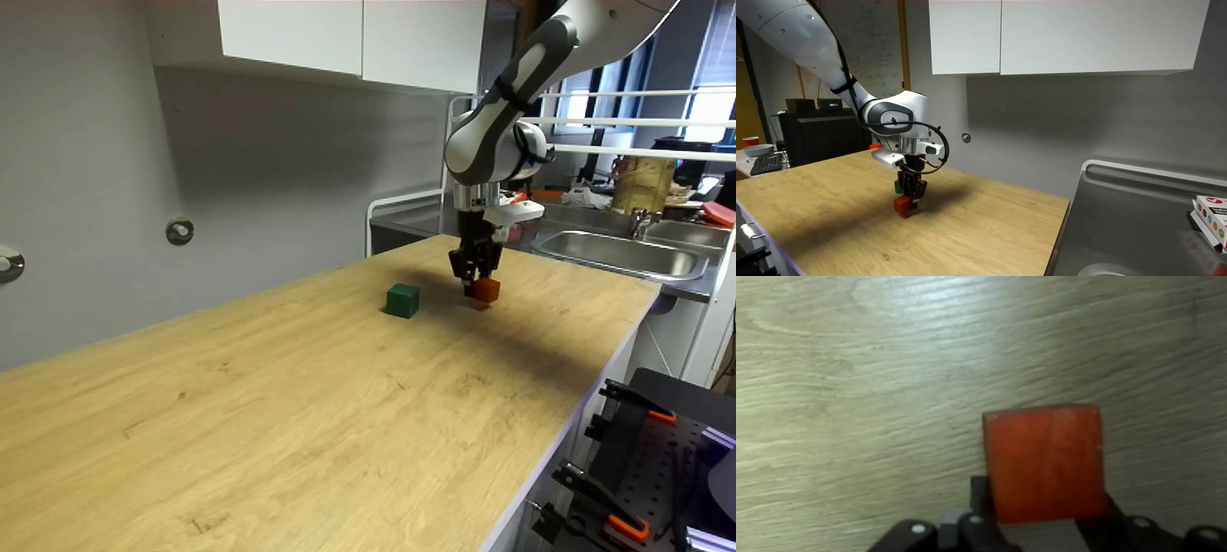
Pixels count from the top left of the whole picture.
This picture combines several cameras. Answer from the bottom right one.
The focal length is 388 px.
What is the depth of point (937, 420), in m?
0.187
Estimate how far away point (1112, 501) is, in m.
0.145
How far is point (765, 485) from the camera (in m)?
0.194
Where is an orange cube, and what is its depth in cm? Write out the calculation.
Position in the image: (1045, 461)
Edge pixels: (987, 467), (1103, 460)
Apparent size = √((1103 - 987)² + (467 - 460)²) = 116 px
True size ≈ 4.1 cm
Depth = focal length · true size / apparent size = 388 · 4.1 / 116 = 13.7 cm
